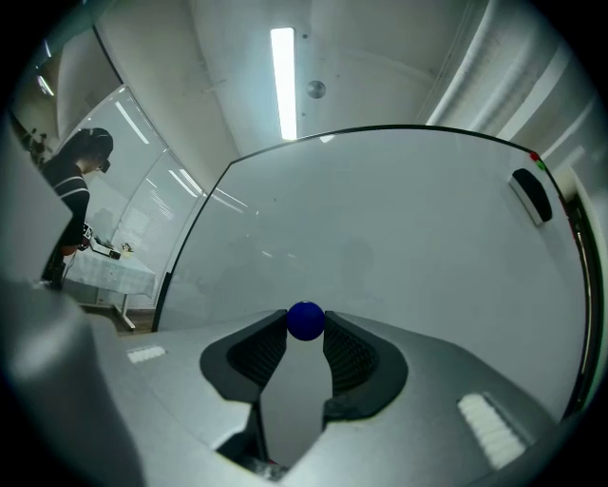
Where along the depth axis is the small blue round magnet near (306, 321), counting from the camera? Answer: 103 millimetres.
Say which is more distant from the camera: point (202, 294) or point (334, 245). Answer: Point (202, 294).
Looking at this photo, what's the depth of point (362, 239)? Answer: 213 millimetres.
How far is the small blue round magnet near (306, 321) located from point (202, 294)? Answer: 342 millimetres.
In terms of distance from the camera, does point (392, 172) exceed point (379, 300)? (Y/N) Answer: Y.
